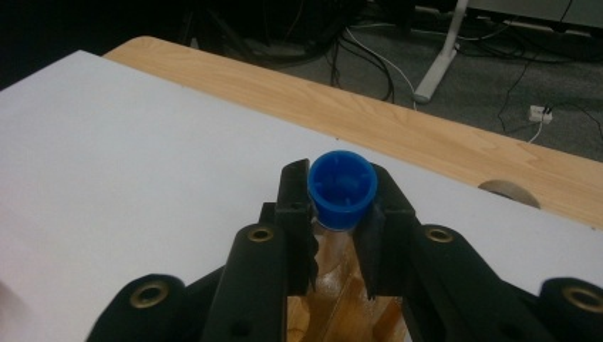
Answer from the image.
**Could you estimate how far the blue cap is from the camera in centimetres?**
8.7

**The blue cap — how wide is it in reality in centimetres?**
1.7

